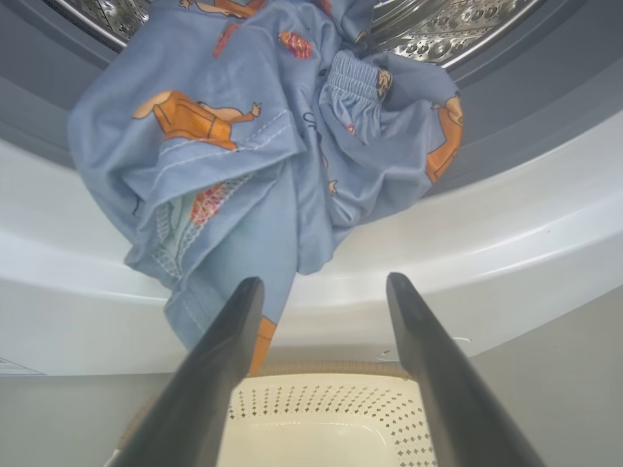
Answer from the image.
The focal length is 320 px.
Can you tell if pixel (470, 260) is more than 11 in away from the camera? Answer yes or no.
no
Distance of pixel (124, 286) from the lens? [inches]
7.8 in
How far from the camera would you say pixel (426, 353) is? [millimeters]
74 mm
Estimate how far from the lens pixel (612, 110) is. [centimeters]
13.1 cm
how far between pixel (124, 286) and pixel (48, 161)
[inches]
3.5 in
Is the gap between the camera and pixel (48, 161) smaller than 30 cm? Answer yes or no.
yes
